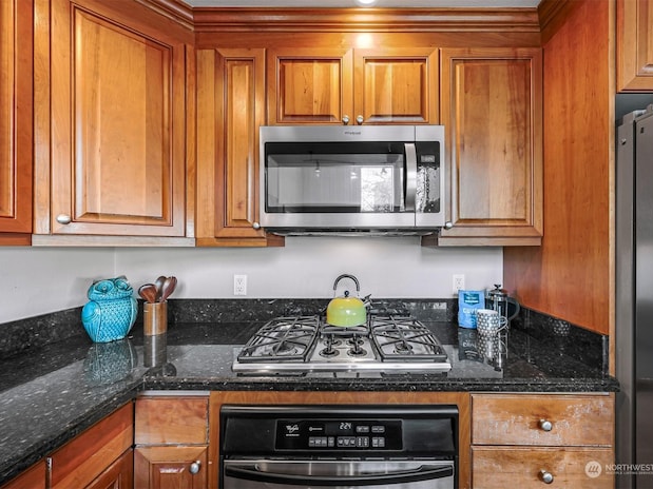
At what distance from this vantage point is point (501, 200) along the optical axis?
1446 mm

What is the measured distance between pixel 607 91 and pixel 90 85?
181cm

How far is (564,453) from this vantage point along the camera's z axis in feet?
3.41

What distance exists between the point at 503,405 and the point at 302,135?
126 centimetres

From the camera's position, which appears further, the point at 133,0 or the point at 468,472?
the point at 133,0

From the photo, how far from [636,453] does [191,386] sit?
1.43m

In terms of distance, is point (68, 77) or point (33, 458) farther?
point (68, 77)

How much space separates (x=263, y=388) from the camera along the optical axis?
1.07 meters

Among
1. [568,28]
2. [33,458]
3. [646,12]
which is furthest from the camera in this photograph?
[568,28]

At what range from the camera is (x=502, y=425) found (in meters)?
1.05

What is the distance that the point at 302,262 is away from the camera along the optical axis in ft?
5.96

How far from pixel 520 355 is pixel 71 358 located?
5.75 ft

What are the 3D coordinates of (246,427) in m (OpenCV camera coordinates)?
(-0.26, 0.60, 1.05)

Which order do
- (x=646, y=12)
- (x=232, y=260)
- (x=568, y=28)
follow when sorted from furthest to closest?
(x=232, y=260) → (x=568, y=28) → (x=646, y=12)

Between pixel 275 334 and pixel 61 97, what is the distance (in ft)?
3.93

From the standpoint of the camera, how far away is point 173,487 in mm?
1067

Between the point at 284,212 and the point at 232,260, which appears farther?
the point at 232,260

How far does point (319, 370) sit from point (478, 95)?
134cm

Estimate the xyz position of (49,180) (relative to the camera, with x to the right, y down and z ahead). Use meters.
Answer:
(-0.95, -0.22, 1.11)

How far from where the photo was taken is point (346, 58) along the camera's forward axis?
4.71 ft

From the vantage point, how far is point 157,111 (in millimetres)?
1369

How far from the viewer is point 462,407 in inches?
41.9

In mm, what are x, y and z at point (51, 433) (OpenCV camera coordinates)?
(-658, 453, 777)
